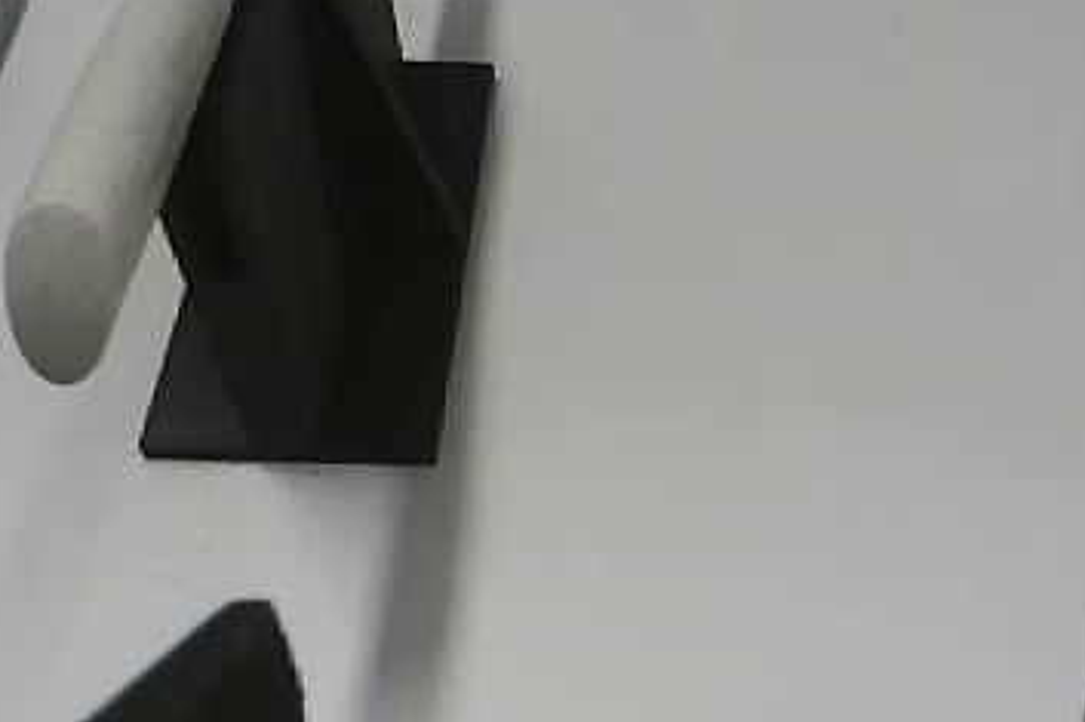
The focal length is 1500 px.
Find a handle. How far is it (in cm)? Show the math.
Pixel: (93, 195)
Edges: (72, 98), (184, 141)
Apparent span = sqrt((184 - 72)^2 + (141 - 98)^2) = 120 px
True span: about 2.2 cm
Distance = focal length * true span / apparent span = 1500 * 2.2 / 120 = 27.5 cm
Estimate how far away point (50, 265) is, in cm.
26.0
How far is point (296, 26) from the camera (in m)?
0.37
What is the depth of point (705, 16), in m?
0.52
